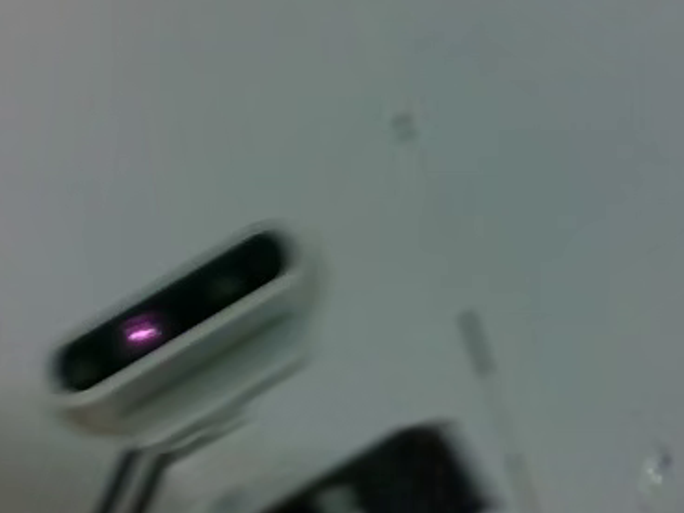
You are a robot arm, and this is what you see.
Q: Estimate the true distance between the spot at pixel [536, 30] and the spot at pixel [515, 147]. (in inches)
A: around 2.8 inches
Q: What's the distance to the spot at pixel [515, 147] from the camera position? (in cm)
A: around 71.0 centimeters
